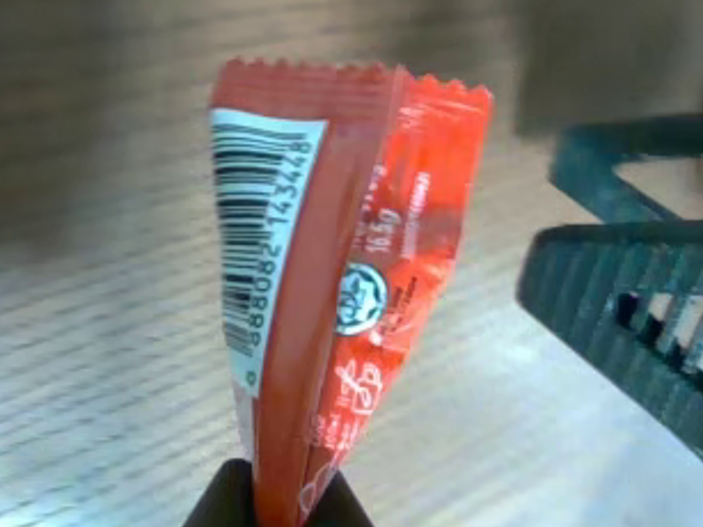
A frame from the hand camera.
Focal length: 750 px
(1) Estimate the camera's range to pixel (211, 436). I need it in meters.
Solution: I'd say 0.156 m.
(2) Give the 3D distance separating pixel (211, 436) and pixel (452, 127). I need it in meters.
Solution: I get 0.096 m.
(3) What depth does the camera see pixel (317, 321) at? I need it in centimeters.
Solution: Approximately 8.0 cm.
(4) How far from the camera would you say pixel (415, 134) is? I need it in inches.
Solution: Roughly 3.3 in.
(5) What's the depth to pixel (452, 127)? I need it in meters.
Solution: It's about 0.086 m away.
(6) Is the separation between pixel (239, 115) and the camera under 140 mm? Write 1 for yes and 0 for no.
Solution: 1
